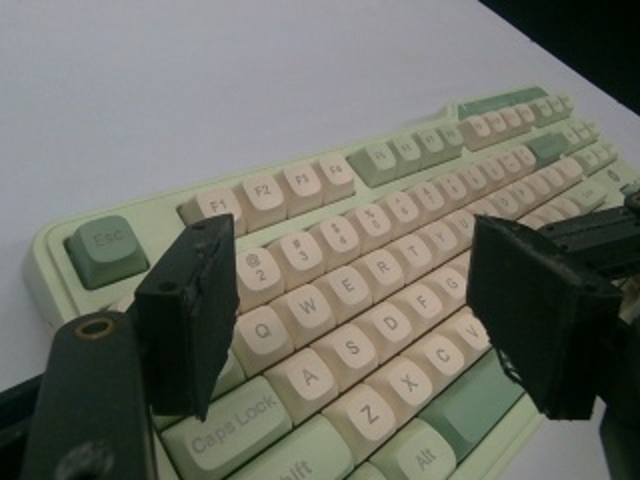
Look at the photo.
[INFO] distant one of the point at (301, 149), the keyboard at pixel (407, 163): point at (301, 149)
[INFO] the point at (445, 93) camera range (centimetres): 35.5
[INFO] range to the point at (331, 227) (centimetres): 16.4
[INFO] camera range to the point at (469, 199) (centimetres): 21.6
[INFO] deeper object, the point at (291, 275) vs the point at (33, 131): point at (33, 131)
